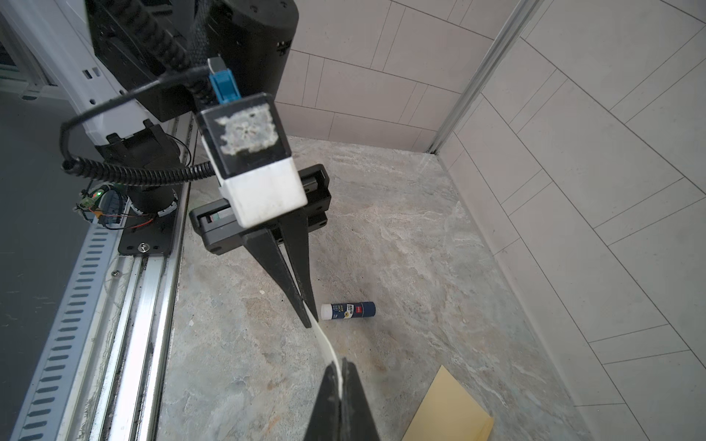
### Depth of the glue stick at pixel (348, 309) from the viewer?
43.5 cm from the camera.

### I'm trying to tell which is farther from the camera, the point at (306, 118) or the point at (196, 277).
The point at (306, 118) is the farther one.

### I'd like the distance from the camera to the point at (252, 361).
Estimated at 37.6 cm.

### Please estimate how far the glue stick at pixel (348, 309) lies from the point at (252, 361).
Just about 16.7 cm.

